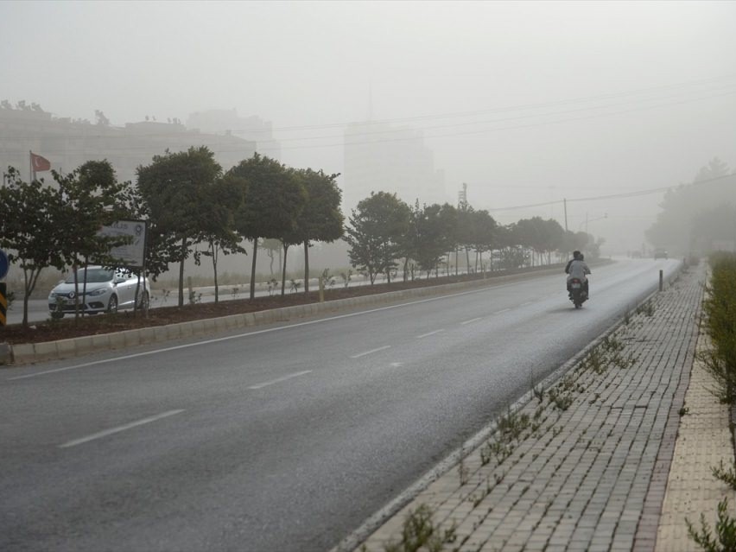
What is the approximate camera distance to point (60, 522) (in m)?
5.31

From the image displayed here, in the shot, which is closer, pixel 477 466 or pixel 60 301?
pixel 477 466

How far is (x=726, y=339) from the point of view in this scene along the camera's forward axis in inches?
373

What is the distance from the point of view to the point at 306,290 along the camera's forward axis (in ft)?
114

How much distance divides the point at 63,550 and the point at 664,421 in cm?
576

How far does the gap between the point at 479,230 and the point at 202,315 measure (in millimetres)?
41286

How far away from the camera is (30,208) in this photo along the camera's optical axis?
1754 centimetres

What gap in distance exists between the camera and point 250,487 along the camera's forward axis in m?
6.21

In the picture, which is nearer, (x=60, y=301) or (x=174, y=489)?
(x=174, y=489)

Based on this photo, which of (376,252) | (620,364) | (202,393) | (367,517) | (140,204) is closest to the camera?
(367,517)

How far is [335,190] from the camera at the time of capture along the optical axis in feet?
110

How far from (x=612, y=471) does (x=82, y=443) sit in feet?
14.4

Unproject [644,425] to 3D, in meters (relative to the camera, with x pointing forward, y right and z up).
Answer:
(8.33, 2.57, -1.39)

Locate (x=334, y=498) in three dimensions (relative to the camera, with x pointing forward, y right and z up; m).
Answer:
(5.99, -0.22, -1.50)

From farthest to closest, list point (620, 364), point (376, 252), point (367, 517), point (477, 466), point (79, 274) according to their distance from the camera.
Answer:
point (376, 252)
point (79, 274)
point (620, 364)
point (477, 466)
point (367, 517)

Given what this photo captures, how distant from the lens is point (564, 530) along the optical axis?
495 centimetres

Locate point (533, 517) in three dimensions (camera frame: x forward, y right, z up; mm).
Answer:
(5213, 966, -1412)

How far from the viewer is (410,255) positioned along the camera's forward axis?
152 ft

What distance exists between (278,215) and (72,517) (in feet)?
75.5

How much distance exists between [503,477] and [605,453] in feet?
4.05

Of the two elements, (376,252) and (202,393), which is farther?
(376,252)

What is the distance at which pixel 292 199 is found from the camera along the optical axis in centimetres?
2874

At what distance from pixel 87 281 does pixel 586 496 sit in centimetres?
2237
